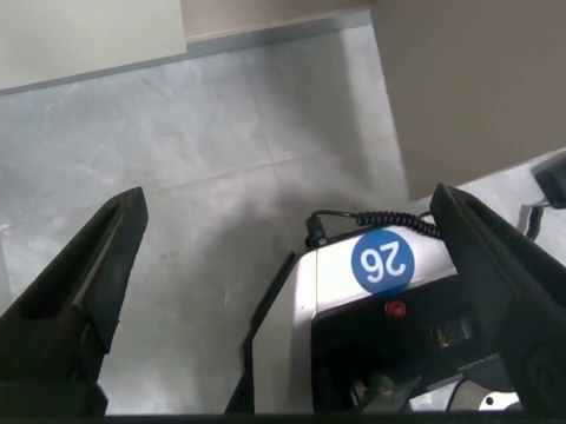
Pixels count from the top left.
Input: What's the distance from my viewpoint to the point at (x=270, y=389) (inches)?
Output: Approximately 20.7 inches.
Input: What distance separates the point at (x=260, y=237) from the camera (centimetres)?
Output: The camera is 78.9 centimetres from the point at (x=260, y=237).
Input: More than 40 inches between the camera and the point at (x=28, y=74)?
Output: No.
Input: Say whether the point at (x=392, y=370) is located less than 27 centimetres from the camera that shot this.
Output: No.
